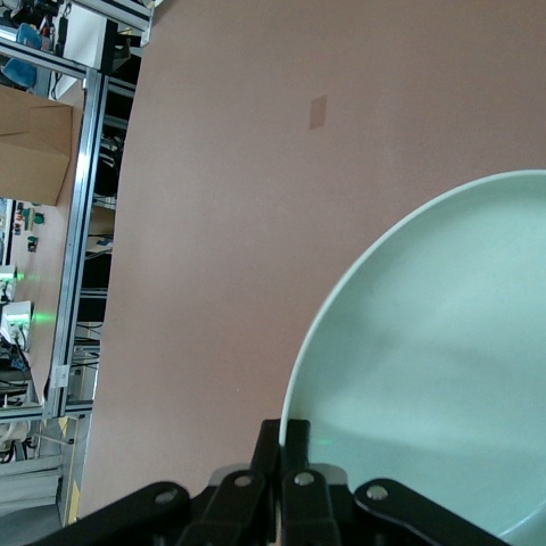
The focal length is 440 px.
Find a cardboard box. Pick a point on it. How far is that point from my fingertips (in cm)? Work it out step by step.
Where the fingertips would meet: pixel (286, 444), depth ≈ 16.4 cm
Cardboard box: pixel (21, 154), depth ≈ 146.4 cm
Ahead = object depth - fingertip depth = 146.4 - 16.4 = 130.0 cm
Right of the fingertips ≈ -97.2 cm
Down from the fingertips ≈ -47.7 cm
Total distance = √(ahead² + right² + down²) = √(130.0² + (-97.2)² + (-47.7)²) = 169.2 cm
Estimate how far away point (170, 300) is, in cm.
66.7
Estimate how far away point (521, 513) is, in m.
0.201
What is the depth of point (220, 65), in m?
0.594
